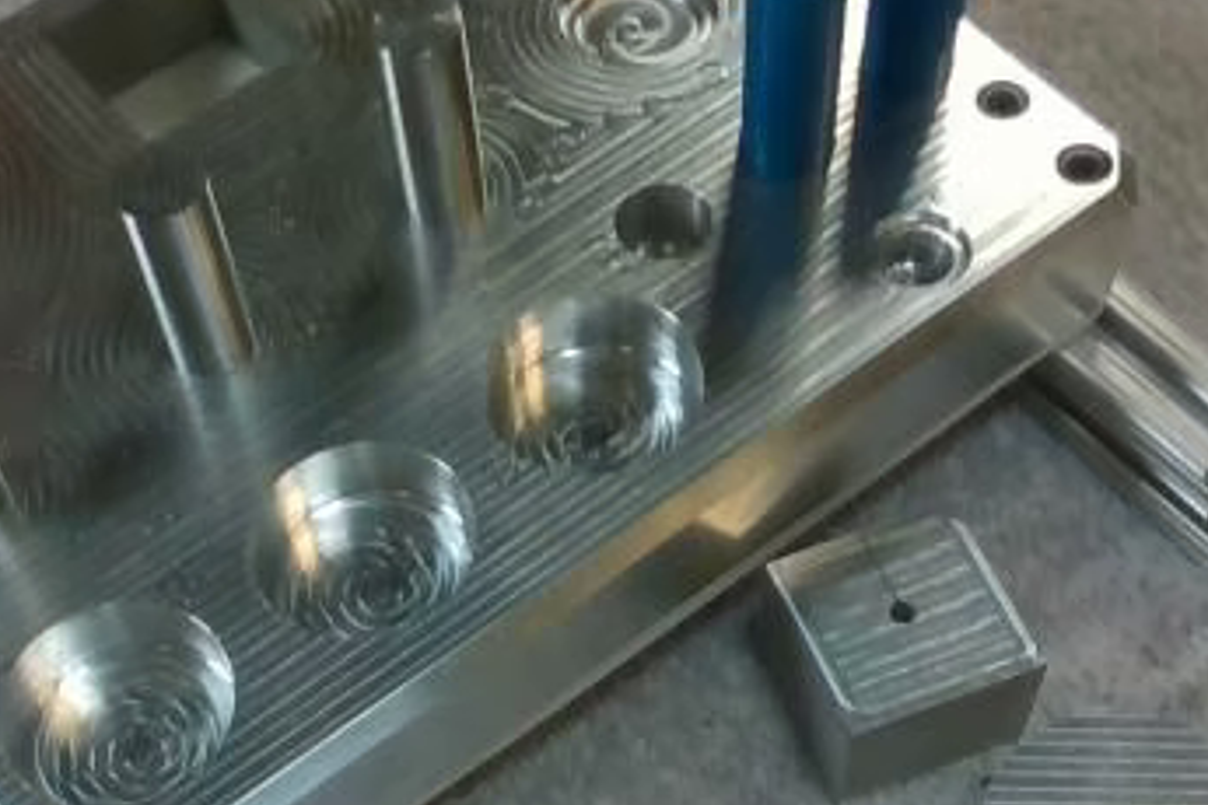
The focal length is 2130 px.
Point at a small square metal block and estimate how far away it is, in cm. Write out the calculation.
Position in the image: (901, 656)
Endpoints: (787, 689), (1014, 606)
Size in the image = √((1014 - 787)² + (689 - 606)²) = 242 px
Physical size ≈ 4.4 cm
Depth = focal length · physical size / size in the image = 2130 · 4.4 / 242 = 38.7 cm
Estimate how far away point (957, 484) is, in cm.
44.1
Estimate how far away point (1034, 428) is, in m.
0.447
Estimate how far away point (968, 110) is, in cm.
41.2
